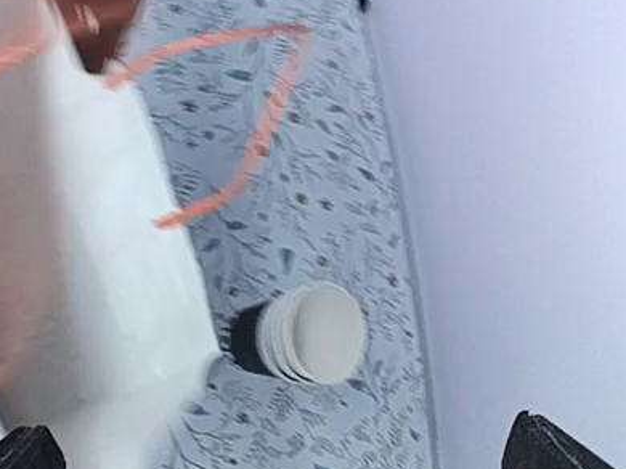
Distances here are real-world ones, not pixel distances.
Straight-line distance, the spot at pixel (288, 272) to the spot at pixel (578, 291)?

~35 cm

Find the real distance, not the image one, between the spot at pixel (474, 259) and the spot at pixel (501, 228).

~6 cm

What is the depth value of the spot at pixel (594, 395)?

~59 cm

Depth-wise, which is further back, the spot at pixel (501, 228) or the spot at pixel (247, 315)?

The spot at pixel (501, 228)

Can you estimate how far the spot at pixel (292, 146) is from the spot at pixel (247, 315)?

~25 cm

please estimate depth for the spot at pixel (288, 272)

~63 cm

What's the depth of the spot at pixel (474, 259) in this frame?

~72 cm

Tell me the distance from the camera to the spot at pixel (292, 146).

~67 cm

